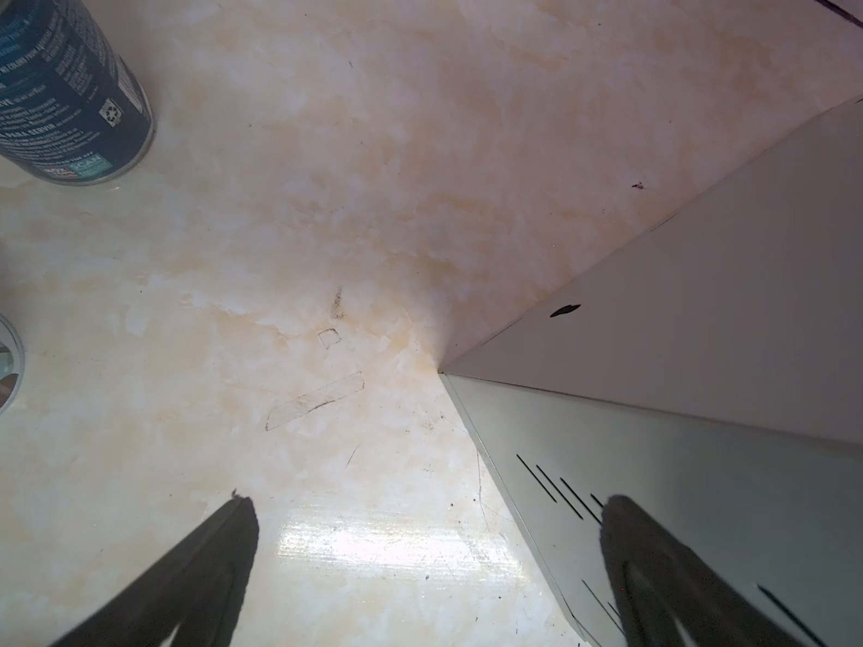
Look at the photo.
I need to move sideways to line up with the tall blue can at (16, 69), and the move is 166 mm to the left.
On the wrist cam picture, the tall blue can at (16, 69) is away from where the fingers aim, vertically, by 103 mm up.
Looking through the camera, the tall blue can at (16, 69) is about 151 mm away.
